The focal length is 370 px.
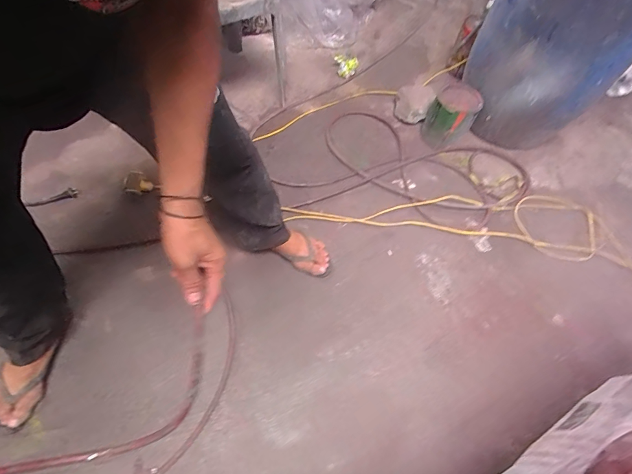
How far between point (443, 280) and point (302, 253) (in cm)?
44.7

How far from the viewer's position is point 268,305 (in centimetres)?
105.4

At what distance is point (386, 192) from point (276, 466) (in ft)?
2.91

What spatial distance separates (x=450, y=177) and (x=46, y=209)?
1.32m

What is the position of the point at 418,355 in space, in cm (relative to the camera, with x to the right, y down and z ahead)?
(28.0, 32.4, 100.4)

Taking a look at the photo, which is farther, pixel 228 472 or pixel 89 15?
pixel 228 472

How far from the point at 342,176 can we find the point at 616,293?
35.54 inches

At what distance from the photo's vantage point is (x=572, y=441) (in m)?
0.74

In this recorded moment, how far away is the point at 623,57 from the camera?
3.489 ft

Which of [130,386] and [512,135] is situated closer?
[130,386]

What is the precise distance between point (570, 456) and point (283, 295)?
73.5 cm

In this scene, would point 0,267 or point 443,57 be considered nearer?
point 0,267

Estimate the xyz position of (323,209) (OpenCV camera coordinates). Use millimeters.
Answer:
(25, -91, 1224)

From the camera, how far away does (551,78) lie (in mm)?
1127

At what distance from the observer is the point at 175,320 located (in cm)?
103.3

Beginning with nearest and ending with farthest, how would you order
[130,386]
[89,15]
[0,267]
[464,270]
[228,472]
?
[89,15] → [0,267] → [228,472] → [130,386] → [464,270]

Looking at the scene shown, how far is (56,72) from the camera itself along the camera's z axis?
0.47 metres

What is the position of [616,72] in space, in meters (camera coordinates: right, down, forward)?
(0.900, -0.491, 1.102)

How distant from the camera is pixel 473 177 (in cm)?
135.2

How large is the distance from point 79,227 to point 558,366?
4.532ft

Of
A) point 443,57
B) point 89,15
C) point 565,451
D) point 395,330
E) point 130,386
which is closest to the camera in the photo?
point 89,15

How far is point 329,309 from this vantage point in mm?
1063

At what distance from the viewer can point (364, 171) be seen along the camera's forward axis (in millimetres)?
1326
